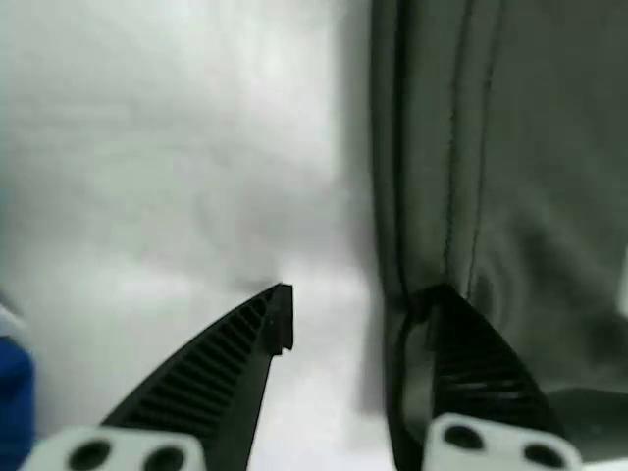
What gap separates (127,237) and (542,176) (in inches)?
4.25

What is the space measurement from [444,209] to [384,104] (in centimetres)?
3.1

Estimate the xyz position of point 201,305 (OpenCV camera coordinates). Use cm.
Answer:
(-3.2, 2.0, 12.8)

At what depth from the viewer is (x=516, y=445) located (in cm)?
7.1

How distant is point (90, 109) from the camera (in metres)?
0.103

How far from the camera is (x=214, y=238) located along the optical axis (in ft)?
0.388

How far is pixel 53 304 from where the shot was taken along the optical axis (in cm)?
12.7

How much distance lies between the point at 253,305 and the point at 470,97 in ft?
0.240

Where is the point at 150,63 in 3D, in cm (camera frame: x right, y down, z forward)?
(-3.6, -3.8, 9.9)

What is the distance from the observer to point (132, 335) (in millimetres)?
132

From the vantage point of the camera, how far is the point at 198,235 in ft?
0.386

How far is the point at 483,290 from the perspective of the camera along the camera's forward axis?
12.4cm

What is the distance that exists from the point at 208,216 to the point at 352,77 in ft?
0.164

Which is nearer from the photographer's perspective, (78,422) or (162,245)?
(162,245)

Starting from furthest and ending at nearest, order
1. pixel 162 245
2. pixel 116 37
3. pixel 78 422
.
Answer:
pixel 78 422, pixel 162 245, pixel 116 37

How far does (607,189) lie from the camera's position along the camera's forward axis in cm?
11.2

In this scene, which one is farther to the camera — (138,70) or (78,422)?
(78,422)

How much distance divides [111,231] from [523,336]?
120mm

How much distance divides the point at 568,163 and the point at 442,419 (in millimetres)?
72

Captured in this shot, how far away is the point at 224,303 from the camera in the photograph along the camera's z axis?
0.127m

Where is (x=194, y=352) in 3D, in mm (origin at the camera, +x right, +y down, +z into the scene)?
(-26, 26, 98)

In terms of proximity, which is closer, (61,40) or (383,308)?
(61,40)

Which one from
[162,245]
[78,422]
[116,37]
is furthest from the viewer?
[78,422]
